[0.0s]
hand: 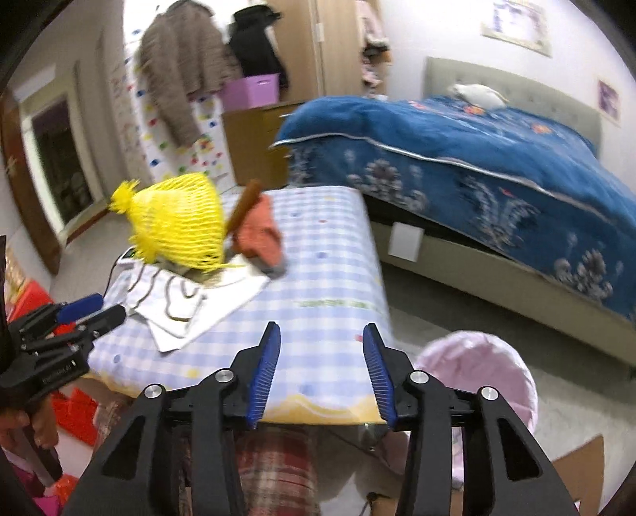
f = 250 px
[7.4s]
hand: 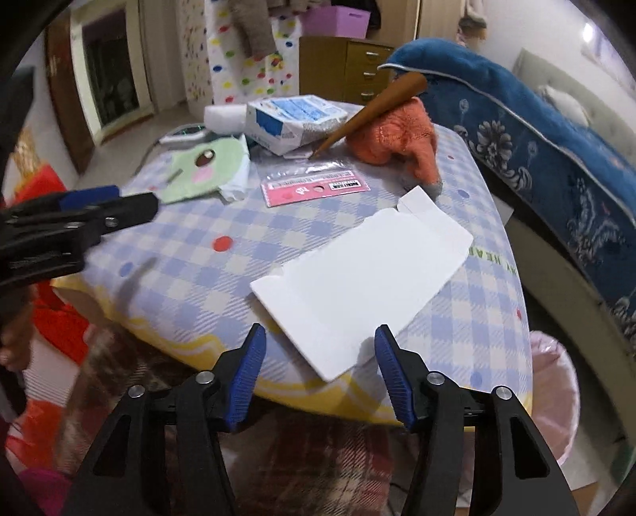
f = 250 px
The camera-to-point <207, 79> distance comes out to 40.5 in.
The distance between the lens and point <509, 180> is 16.2 in.
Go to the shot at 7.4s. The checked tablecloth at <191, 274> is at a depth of 6.0 in.
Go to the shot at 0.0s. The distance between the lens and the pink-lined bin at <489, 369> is 15.0 in.
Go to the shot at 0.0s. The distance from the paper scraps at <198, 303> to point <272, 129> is 56.1 in.
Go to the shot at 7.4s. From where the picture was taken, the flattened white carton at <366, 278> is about 6.1 in away.
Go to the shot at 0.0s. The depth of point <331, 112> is 20.7 in.
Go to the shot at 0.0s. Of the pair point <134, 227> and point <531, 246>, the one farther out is point <531, 246>.
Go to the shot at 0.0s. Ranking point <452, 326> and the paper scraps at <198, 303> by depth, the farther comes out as point <452, 326>.
